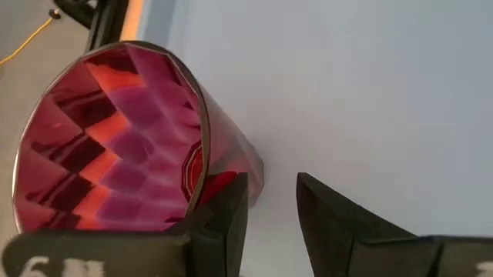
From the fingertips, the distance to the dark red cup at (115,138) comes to 3.3 inches.
